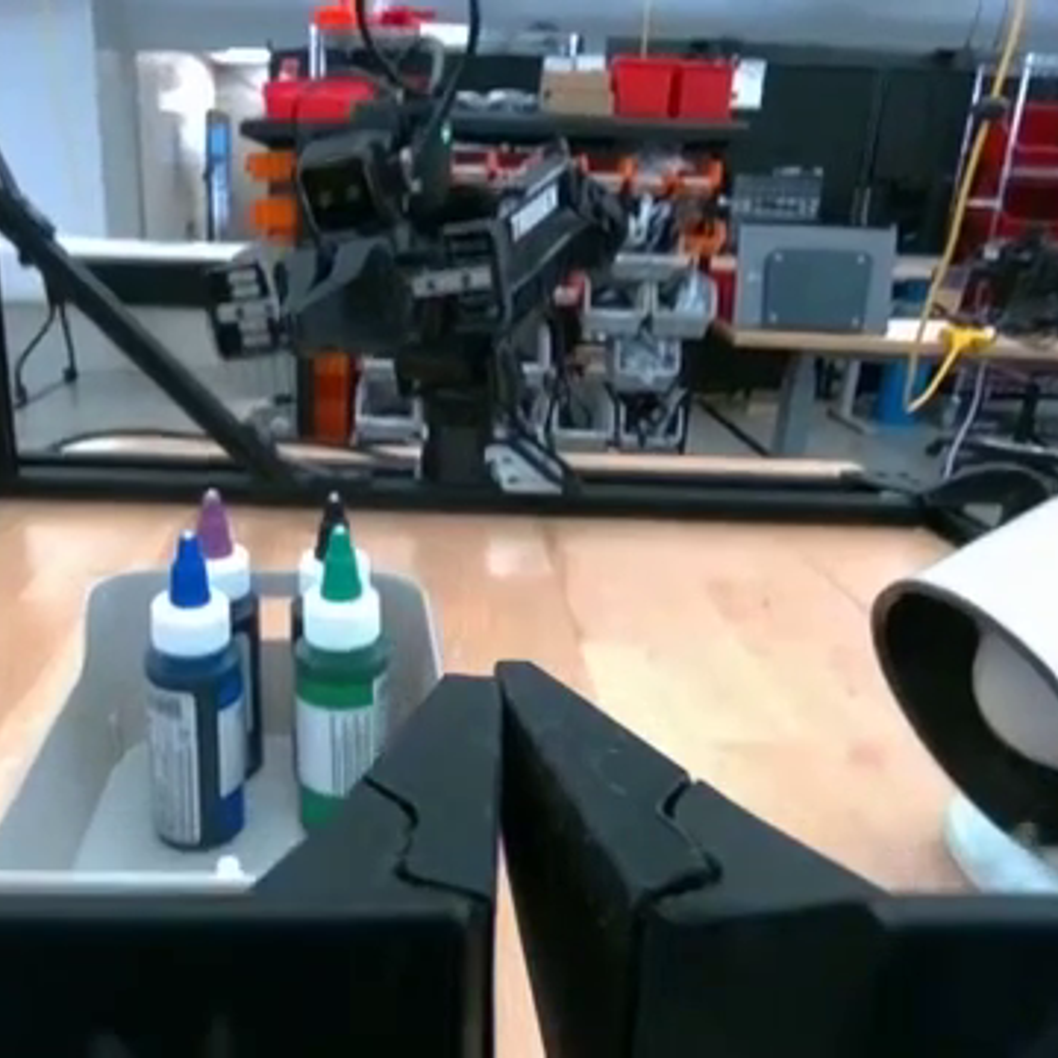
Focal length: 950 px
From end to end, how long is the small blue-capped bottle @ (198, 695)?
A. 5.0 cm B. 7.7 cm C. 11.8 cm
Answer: C.
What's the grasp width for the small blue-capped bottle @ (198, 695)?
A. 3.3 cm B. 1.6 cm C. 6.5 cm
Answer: A.
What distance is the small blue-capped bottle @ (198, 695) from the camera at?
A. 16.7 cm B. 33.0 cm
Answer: B.
